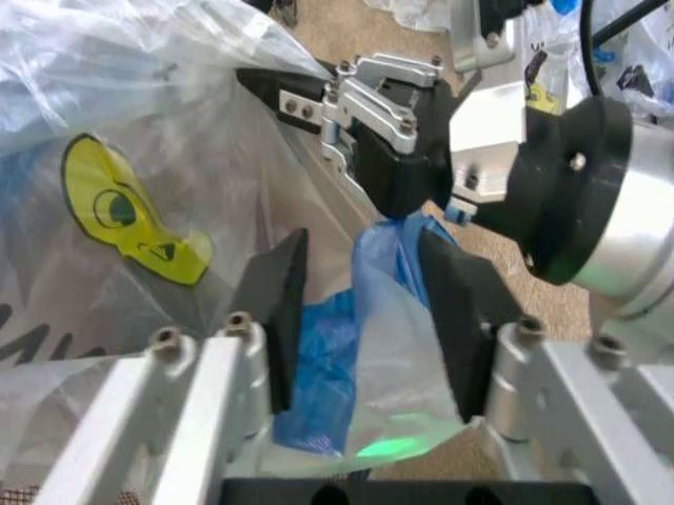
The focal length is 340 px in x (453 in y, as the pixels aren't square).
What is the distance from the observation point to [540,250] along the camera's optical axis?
170 mm

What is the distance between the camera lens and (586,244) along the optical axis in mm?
153

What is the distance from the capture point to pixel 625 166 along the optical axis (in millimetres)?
144

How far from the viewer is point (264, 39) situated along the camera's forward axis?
0.183 m

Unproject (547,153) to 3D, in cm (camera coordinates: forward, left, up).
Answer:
(16.0, -9.9, 3.6)

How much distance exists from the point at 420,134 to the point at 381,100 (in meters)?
0.023

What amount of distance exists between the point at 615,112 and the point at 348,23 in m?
0.684

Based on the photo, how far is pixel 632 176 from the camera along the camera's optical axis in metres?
0.144

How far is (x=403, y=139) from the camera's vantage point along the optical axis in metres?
0.155

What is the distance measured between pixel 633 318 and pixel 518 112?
96mm

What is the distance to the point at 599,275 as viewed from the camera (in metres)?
0.159

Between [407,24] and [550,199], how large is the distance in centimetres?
68.4

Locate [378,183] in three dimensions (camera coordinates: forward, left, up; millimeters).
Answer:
(171, -21, 27)

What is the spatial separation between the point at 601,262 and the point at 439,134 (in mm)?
85

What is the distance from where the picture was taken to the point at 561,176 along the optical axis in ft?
0.518

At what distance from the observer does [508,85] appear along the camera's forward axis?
0.149 m

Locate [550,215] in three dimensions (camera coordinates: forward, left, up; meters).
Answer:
(0.162, -0.102, 0.014)

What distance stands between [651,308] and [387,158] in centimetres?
13.1
